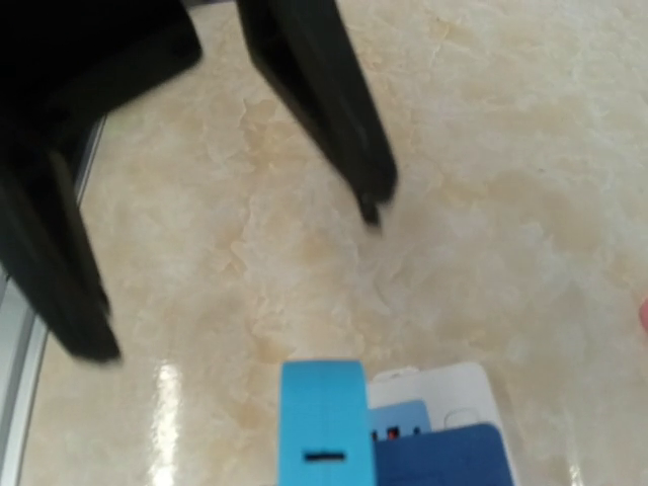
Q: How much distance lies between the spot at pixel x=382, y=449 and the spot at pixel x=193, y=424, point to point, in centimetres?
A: 13.3cm
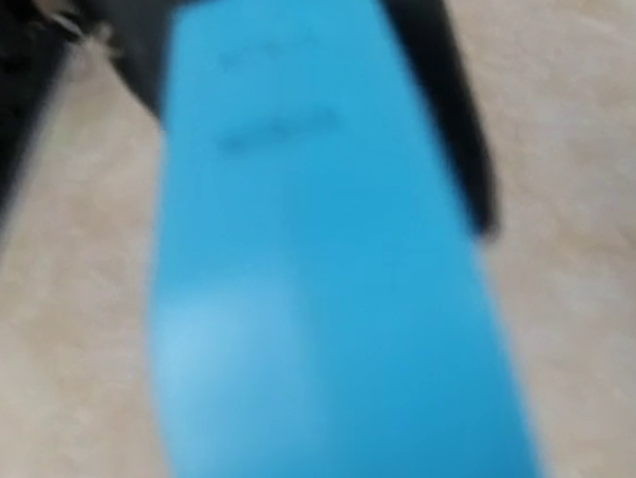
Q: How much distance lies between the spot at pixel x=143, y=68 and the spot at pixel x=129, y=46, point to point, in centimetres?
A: 0.3cm
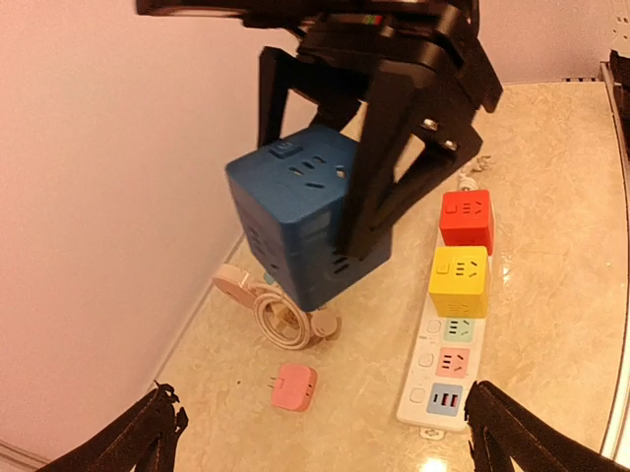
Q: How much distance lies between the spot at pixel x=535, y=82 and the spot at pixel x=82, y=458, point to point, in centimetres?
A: 91.1cm
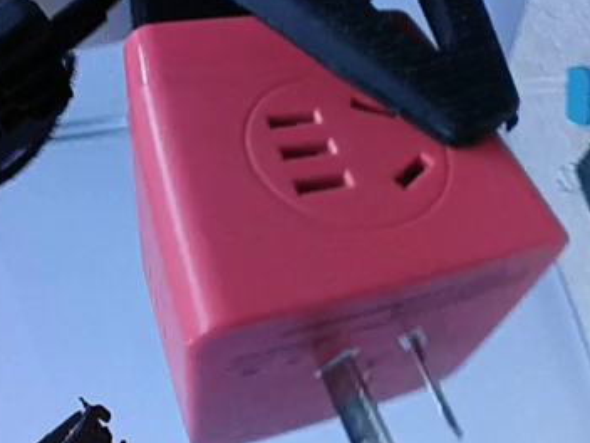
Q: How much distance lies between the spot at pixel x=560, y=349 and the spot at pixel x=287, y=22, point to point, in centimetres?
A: 76.2cm
